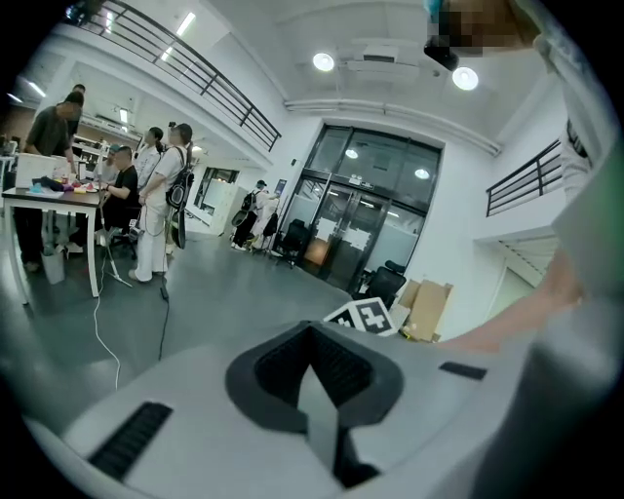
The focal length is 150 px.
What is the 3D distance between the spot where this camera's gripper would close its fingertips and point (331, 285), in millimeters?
3553

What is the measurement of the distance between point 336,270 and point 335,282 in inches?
11.49

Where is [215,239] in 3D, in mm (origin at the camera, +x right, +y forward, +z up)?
(-2333, 3188, 248)

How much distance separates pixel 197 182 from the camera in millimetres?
4547

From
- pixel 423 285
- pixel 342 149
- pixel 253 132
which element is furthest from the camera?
pixel 342 149

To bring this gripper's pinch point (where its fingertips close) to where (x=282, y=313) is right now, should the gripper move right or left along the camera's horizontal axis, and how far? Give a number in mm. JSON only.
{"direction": "left", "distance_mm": 381}

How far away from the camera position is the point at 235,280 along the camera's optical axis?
6.419 ft

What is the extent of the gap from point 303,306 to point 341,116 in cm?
465.7

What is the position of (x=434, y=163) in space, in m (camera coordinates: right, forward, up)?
(3.011, 2.697, 2.135)

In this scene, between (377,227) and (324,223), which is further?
(324,223)

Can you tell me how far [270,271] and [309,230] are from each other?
1.50m

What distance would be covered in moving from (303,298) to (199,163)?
6475mm

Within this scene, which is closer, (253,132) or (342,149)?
(253,132)

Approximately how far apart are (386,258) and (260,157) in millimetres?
4109

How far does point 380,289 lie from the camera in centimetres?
220.5

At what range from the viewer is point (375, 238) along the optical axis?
10.629 feet

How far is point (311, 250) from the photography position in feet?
12.45

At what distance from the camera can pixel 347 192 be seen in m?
3.50

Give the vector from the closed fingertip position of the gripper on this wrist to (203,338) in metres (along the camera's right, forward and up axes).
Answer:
(-0.866, 0.785, -0.651)

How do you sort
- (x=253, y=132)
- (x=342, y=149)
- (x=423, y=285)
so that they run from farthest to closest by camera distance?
1. (x=342, y=149)
2. (x=253, y=132)
3. (x=423, y=285)

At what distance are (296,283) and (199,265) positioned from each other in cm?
171.7

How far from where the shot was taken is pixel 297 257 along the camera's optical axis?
3.85 m

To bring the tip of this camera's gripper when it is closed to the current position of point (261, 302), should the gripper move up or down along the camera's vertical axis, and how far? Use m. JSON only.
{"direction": "down", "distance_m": 0.625}

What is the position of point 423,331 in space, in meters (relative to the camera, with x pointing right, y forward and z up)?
(2.267, 2.341, -1.684)

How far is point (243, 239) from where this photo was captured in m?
3.12

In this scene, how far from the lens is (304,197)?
3848mm
